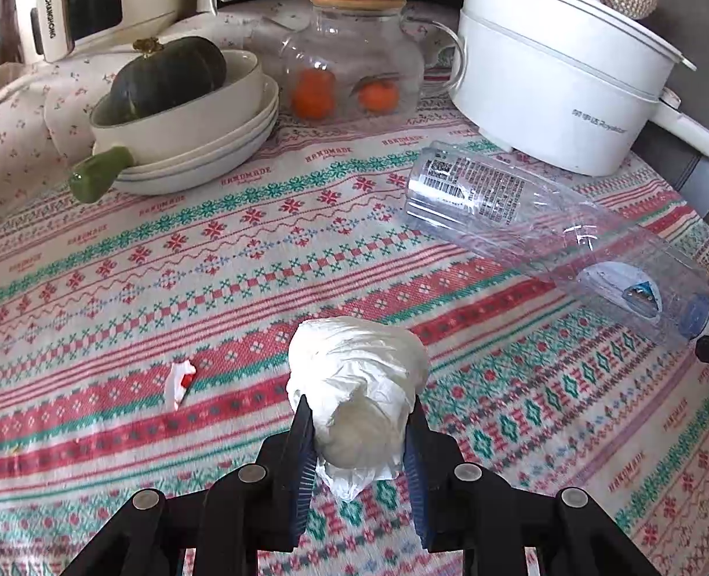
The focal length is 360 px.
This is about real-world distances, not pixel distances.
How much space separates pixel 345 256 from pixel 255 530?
0.592ft

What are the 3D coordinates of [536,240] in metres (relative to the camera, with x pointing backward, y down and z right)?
(-0.199, -0.031, 0.112)

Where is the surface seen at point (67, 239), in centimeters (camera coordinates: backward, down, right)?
(-22.8, -4.7, -24.3)

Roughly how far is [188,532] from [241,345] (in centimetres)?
13.1

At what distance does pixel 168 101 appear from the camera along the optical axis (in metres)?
0.21

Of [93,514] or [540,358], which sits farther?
[540,358]

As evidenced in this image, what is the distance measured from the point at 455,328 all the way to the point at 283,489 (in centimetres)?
15.0

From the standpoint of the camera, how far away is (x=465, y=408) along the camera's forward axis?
171 millimetres

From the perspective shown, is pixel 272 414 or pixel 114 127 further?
pixel 114 127

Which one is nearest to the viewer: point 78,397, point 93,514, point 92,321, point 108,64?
point 93,514

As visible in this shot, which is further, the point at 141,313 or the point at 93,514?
the point at 141,313

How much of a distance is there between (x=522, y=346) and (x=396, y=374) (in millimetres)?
118

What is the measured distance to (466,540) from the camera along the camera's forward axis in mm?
57

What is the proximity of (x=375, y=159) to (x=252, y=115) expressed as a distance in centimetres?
10.9

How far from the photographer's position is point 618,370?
0.18 m

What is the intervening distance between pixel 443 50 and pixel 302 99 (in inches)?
10.13

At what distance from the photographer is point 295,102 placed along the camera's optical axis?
11.98 inches

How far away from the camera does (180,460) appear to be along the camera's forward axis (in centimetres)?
14.5

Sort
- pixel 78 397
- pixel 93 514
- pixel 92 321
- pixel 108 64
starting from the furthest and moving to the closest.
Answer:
pixel 108 64 → pixel 92 321 → pixel 78 397 → pixel 93 514

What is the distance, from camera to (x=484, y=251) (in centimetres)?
22.1

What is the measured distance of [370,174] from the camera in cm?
27.6

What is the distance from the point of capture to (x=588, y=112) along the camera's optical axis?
229 mm

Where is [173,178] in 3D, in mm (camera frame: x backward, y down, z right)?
(-229, -83, -133)
